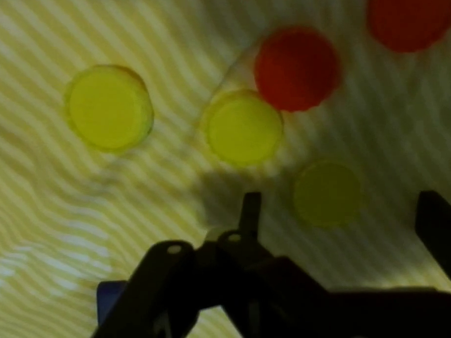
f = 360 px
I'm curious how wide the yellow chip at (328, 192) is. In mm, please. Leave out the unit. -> 32
